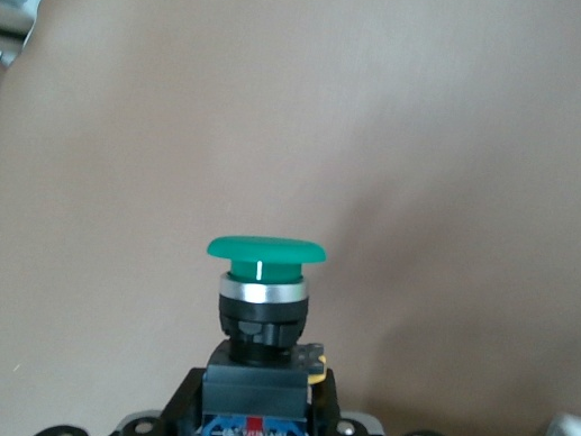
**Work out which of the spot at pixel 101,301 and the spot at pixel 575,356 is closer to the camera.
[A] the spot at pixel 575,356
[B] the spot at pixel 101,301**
A

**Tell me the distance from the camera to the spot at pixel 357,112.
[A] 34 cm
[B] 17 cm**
A

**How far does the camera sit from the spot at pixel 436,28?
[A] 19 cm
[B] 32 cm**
B

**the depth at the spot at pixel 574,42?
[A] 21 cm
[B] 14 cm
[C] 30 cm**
C

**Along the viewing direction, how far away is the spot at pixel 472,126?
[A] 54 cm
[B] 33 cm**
B

